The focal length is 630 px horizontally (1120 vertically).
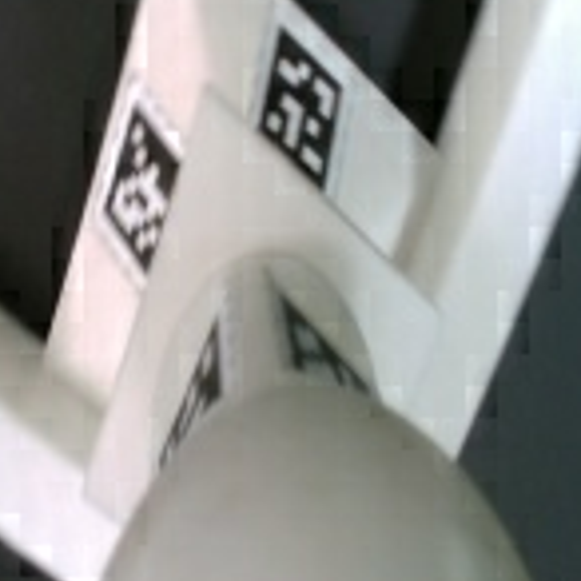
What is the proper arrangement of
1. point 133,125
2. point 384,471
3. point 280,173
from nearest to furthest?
point 384,471, point 280,173, point 133,125

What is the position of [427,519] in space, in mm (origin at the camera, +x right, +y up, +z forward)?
(13, -13, 63)

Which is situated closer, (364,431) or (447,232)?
(364,431)

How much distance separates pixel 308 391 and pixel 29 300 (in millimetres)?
134

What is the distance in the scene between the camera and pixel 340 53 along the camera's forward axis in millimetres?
174

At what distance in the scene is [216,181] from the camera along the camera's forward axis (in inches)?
4.73

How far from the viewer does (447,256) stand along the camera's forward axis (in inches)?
6.63

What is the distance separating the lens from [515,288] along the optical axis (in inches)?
6.69

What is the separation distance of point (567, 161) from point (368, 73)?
54mm

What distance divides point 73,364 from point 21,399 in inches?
0.67

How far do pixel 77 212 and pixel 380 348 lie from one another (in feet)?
0.312

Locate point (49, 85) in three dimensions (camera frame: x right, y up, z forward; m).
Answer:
(-0.067, 0.032, 0.172)

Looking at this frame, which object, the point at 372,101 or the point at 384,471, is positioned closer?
the point at 384,471

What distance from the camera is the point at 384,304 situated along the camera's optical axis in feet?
0.428

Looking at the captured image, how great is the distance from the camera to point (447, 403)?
0.175 meters

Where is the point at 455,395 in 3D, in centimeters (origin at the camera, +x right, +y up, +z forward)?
(4.5, -1.6, 17.5)

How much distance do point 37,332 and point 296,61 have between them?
8.9 cm

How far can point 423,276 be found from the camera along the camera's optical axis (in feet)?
0.580

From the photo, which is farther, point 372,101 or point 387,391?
point 372,101

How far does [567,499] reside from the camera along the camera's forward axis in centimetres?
22.4

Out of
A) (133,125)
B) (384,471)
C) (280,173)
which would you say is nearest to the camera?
(384,471)

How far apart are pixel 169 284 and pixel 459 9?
106 millimetres

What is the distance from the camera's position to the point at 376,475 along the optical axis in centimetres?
6.4
